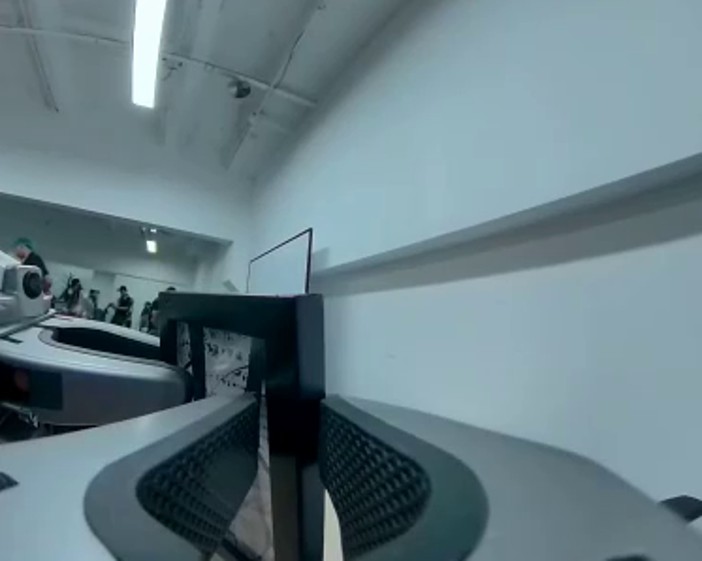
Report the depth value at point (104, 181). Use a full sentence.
The distance between the lens and point (104, 181) is 2325 mm.
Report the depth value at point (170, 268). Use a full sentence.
The distance between the lens and point (170, 268) is 3974 mm.
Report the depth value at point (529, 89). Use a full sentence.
The distance between the lens and point (529, 89) is 832 mm.
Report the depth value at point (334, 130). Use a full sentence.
The distance between the lens and point (334, 130) is 1958 mm.
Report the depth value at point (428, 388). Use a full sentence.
The distance between the lens and point (428, 388) is 1276 mm.
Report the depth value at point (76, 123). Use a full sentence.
The distance between the lens and point (76, 123) is 2023 mm.
